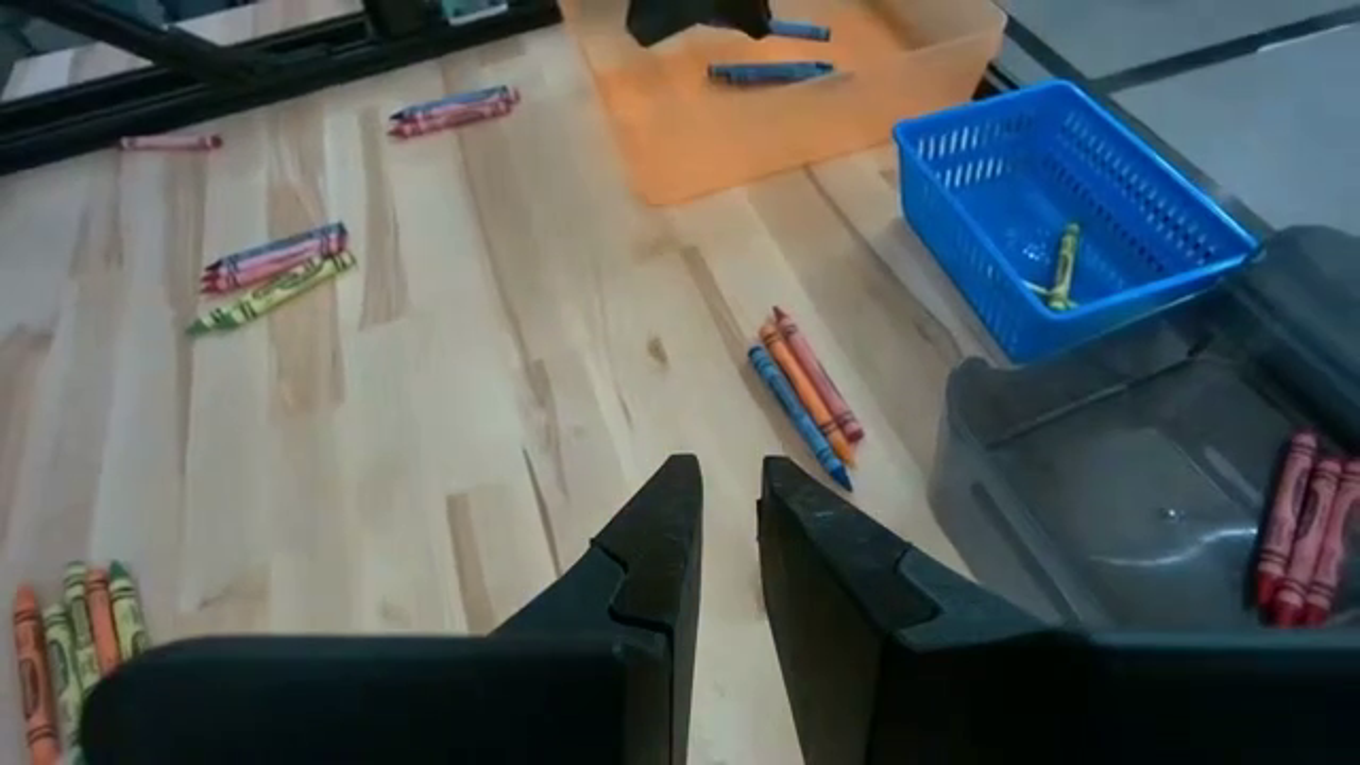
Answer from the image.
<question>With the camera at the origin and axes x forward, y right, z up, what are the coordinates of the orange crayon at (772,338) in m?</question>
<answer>(0.371, 0.051, 0.020)</answer>
